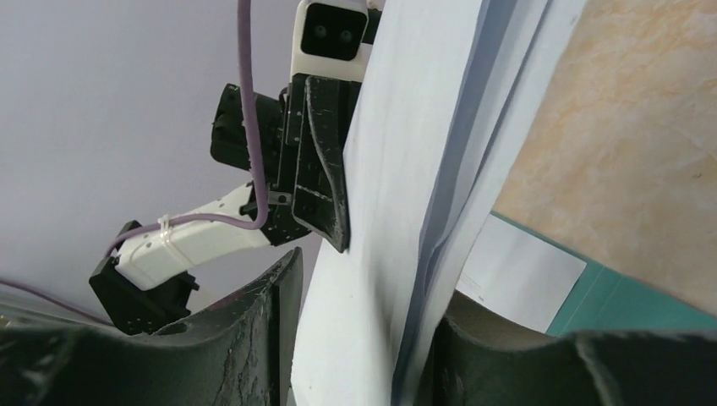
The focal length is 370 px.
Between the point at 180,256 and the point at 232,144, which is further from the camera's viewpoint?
the point at 180,256

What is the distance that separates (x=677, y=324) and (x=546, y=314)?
0.12 meters

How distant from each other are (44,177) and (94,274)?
1.442 feet

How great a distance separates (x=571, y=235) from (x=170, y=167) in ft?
2.38

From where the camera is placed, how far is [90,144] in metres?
0.70

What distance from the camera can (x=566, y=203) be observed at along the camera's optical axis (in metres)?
0.43

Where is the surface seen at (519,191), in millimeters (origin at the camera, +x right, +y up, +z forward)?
(222, 19, 504)

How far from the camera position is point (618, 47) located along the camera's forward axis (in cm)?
45.6

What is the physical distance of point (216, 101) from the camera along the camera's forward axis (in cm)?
73.7

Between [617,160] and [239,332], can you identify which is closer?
[239,332]

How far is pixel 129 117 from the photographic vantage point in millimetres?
704

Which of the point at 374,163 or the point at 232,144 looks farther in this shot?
the point at 232,144

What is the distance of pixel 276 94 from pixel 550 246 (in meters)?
0.59

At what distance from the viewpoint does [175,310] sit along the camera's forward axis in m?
0.46

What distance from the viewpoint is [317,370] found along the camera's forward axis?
228 millimetres

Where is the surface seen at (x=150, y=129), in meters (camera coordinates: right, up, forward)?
(-0.414, 0.150, 0.721)

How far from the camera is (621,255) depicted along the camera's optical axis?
0.36 meters
